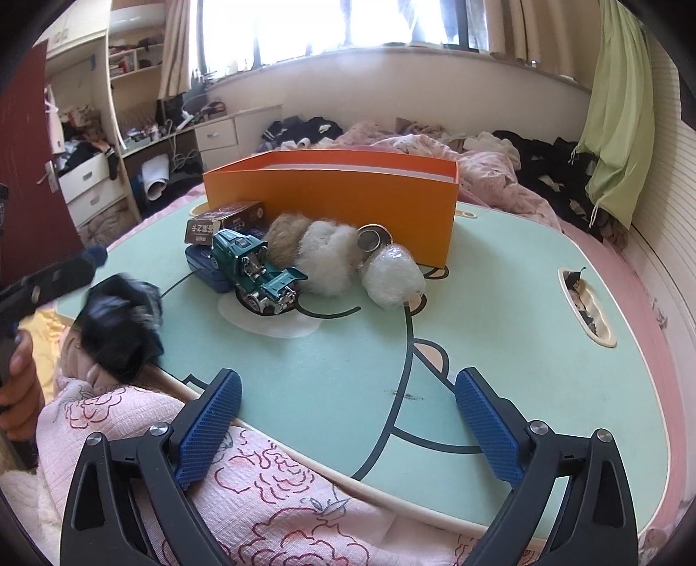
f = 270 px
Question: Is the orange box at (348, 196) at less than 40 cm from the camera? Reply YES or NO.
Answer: YES

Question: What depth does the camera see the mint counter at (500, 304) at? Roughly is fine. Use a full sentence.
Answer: In this image, the depth of the mint counter at (500, 304) is roughly 19 cm.

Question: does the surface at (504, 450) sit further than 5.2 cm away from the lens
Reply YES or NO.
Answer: YES

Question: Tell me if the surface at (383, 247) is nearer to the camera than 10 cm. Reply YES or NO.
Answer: NO

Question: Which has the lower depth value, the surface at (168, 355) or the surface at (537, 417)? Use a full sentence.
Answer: Of the surface at (168, 355) and the surface at (537, 417), the lower depth value goes to the surface at (537, 417).

